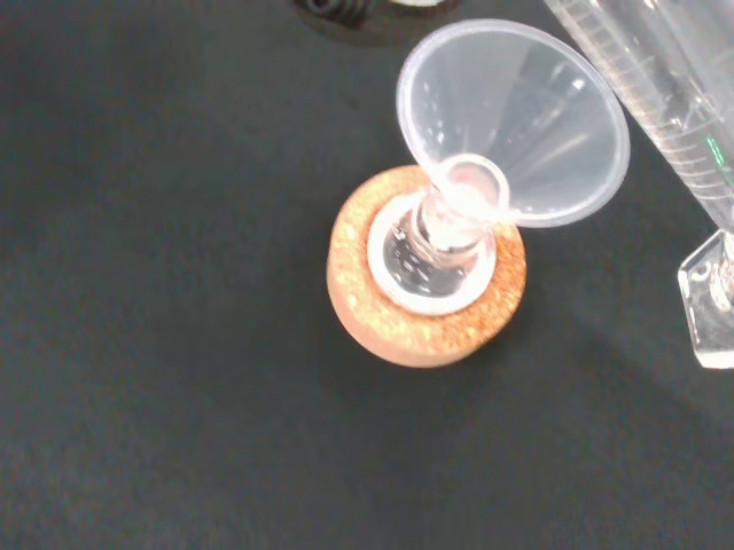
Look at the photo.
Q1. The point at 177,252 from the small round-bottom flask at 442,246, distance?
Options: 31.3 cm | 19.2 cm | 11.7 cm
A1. 11.7 cm

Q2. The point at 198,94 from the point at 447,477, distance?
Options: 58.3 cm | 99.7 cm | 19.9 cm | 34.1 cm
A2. 19.9 cm

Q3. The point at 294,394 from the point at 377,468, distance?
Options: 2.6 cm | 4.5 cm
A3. 4.5 cm

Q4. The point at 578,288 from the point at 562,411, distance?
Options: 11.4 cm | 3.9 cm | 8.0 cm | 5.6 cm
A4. 5.6 cm

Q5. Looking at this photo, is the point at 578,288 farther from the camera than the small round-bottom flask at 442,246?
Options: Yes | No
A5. Yes

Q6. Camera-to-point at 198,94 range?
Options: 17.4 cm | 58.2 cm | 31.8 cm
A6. 31.8 cm

